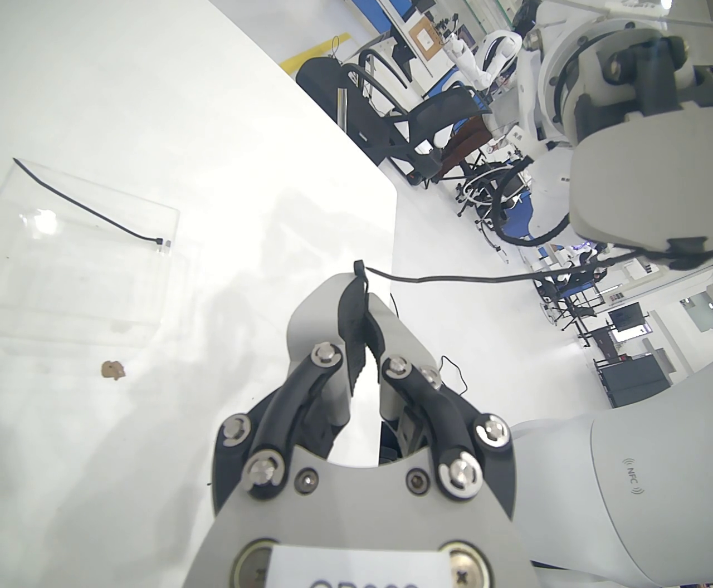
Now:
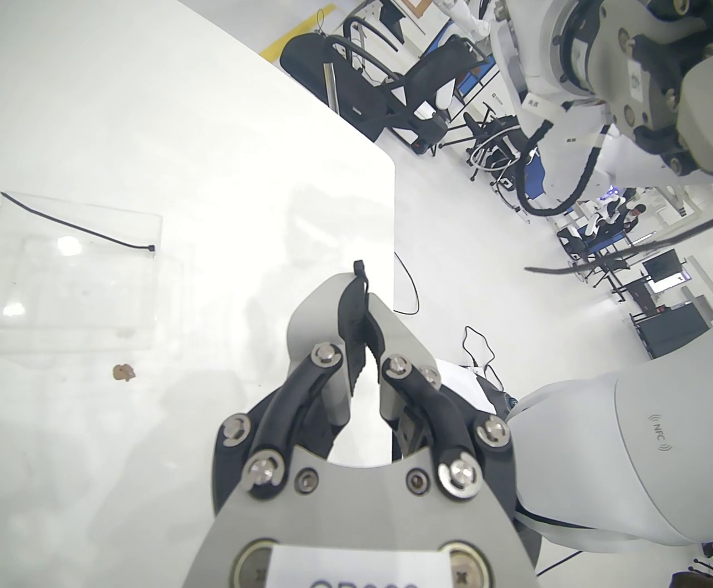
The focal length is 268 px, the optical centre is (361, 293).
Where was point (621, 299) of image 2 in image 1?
[586, 345]
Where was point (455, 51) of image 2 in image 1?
[459, 97]
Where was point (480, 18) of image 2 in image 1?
[484, 69]
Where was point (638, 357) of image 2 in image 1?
[600, 402]
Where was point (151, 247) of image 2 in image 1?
[159, 240]
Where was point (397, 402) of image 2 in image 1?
on the gripper
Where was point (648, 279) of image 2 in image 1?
[612, 328]
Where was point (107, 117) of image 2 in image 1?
[130, 102]
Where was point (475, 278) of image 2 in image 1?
[454, 310]
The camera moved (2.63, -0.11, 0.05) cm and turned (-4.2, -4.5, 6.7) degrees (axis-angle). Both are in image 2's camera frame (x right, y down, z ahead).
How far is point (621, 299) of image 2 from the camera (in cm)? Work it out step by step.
Match in image 1: (586, 345)
Lens distortion: too large to triangulate
Depth by eye ≈ 477.1 cm
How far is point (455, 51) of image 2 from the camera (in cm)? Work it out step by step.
Match in image 1: (459, 97)
Lens distortion: too large to triangulate
Depth by eye ≈ 102.6 cm
